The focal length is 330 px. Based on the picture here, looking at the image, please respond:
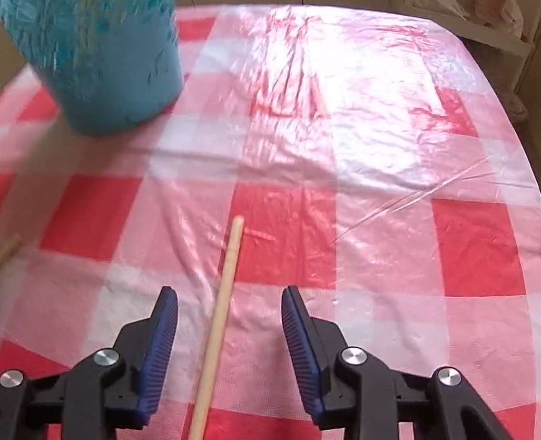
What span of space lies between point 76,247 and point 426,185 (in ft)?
0.668

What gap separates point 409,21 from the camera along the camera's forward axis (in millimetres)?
289

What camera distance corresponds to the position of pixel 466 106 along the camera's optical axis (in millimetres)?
213

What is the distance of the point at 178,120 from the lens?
8.27 inches

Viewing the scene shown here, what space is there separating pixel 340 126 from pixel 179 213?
0.378 feet

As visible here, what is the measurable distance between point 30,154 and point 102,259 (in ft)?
0.432

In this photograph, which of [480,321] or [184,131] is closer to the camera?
[480,321]

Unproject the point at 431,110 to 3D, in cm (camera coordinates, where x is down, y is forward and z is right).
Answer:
(-7.9, 21.0, 12.1)

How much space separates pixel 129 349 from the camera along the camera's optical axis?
8.1 cm

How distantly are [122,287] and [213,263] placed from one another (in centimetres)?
4.7

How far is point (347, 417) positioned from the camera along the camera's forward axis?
68 mm

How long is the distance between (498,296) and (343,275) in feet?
0.288

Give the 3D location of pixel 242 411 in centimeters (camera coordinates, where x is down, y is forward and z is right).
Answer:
(7.7, 11.5, -0.9)

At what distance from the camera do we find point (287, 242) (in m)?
0.158

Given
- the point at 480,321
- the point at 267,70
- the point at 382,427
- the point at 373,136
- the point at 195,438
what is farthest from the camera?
the point at 267,70

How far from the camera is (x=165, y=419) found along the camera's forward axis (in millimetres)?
112

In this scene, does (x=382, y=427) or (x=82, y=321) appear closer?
(x=382, y=427)

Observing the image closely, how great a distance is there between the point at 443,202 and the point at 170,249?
0.152 m

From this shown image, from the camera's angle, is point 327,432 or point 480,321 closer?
point 327,432

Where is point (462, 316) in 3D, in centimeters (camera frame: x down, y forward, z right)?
(4.5, 13.2, 9.4)

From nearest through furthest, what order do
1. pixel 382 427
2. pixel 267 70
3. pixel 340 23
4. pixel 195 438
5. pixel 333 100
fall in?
pixel 382 427 → pixel 195 438 → pixel 333 100 → pixel 267 70 → pixel 340 23

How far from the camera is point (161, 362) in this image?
88mm

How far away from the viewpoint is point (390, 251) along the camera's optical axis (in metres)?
0.154
